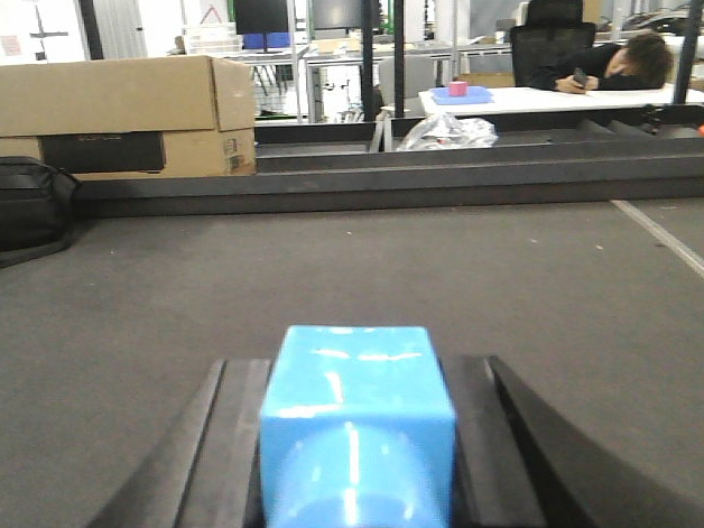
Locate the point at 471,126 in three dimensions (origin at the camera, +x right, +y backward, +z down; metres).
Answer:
(0.361, -1.671, -0.418)

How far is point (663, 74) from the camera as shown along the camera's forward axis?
84.12 inches

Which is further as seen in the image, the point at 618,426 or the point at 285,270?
the point at 285,270

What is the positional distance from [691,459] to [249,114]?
3.284 ft

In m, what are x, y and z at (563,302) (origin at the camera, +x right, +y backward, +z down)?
(0.263, -0.695, 0.047)

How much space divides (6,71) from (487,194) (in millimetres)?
892

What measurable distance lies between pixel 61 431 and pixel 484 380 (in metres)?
0.545

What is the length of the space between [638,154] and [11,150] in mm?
1254

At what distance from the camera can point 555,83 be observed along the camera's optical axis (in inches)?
88.81

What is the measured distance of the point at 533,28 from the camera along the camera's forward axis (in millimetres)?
2786

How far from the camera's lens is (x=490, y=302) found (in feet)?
2.313

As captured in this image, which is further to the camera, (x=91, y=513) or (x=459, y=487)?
(x=91, y=513)

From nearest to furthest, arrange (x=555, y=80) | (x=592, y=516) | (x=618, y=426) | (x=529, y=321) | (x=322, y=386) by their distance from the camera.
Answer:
1. (x=592, y=516)
2. (x=322, y=386)
3. (x=618, y=426)
4. (x=529, y=321)
5. (x=555, y=80)

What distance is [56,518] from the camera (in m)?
0.436

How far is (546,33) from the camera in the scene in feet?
9.119

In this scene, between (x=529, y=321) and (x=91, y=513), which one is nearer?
(x=91, y=513)

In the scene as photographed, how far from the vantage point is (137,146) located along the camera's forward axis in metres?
1.030

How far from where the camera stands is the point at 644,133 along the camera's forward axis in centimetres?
161.1

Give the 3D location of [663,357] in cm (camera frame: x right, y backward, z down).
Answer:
(32.4, -58.7, 9.7)

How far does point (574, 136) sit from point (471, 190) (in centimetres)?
99.1

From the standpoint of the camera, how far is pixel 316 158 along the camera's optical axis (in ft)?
4.027

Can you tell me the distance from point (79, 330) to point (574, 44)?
9.147ft

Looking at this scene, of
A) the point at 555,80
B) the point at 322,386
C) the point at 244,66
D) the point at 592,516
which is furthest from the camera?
the point at 555,80
